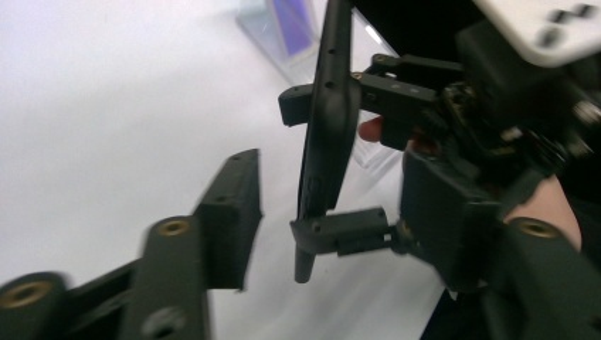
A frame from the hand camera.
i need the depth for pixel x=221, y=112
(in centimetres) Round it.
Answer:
32cm
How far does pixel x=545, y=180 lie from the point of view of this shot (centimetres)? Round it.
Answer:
13cm
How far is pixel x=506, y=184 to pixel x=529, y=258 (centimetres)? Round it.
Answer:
9cm
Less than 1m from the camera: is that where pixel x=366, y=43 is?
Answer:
yes
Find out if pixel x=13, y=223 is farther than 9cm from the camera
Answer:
yes
